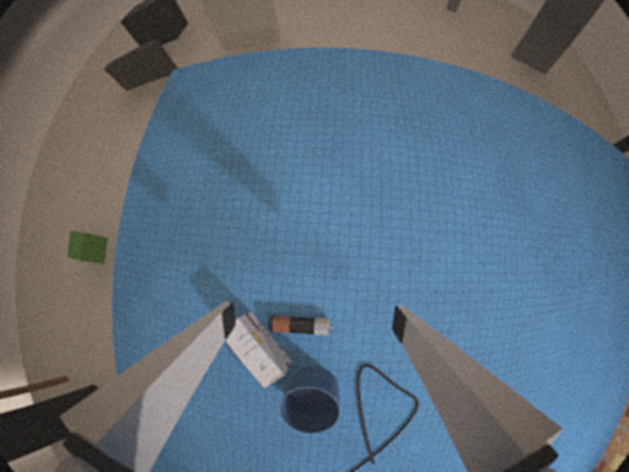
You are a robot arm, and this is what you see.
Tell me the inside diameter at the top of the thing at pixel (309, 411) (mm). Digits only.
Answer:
44
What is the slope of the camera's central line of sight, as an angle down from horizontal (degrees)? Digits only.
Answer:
80
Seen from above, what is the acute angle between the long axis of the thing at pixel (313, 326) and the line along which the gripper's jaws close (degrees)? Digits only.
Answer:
0
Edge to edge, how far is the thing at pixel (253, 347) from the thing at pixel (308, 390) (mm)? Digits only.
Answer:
11
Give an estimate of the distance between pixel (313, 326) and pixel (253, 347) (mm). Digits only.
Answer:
51
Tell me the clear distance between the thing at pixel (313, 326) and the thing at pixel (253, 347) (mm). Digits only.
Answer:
5
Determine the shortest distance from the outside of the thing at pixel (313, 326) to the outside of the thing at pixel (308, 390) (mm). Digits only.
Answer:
33
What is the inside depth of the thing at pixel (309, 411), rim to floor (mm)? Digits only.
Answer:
41
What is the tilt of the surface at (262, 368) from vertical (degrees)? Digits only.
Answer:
90
